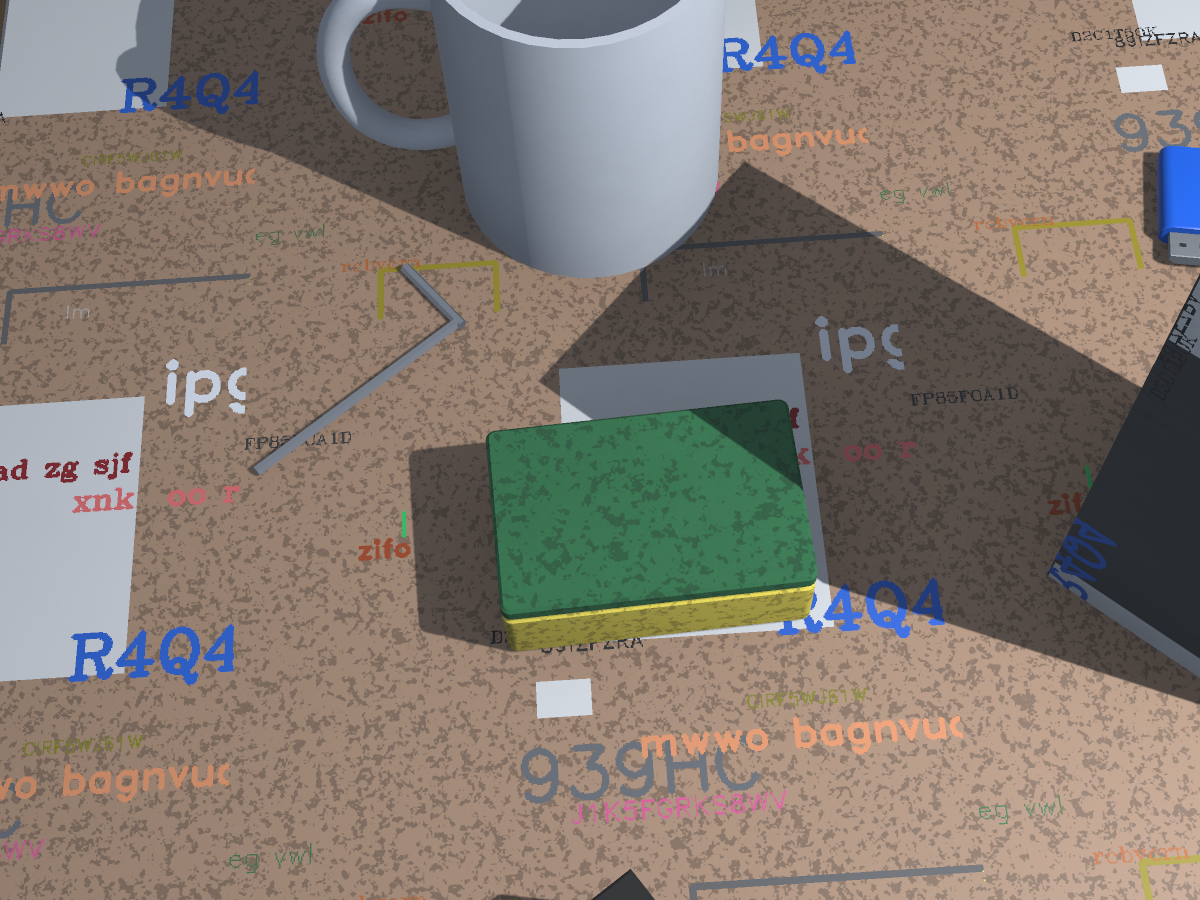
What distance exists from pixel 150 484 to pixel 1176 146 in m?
0.34

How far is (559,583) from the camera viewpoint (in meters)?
0.47

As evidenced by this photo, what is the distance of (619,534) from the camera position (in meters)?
0.47

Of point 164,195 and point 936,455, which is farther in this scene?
point 164,195

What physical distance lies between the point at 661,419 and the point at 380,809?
0.439ft

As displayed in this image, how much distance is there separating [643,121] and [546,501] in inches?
4.35

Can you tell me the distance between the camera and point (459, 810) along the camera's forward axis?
1.541 ft

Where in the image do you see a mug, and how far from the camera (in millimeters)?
[563, 120], 475 millimeters

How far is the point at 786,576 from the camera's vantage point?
464 mm

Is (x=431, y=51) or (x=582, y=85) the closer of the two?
(x=582, y=85)

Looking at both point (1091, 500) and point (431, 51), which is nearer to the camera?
point (1091, 500)

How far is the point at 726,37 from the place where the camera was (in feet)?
1.93

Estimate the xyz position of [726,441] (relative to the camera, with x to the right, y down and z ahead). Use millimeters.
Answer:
(36, -2, 483)

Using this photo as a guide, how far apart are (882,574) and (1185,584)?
0.09 metres

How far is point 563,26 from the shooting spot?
1.838ft

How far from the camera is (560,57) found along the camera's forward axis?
452mm

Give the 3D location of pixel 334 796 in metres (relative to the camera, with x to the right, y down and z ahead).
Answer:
(-0.073, 0.096, 0.473)

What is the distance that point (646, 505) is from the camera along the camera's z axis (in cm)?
47.5
